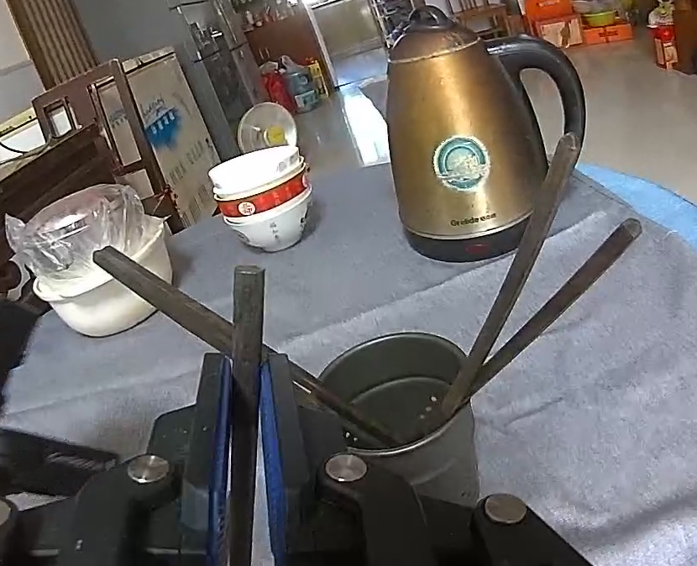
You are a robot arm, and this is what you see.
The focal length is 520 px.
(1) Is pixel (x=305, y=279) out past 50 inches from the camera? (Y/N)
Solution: N
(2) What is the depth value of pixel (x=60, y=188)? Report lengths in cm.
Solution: I'd say 82.5 centimetres.
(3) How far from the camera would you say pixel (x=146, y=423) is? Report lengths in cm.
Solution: It's about 41.9 centimetres away.
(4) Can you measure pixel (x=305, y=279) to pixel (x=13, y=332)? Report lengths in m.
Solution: 0.362 metres or so.
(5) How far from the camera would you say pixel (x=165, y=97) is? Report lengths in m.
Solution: It's roughly 2.173 metres from the lens.
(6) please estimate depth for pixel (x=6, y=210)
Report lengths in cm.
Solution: Estimated at 67.5 centimetres.
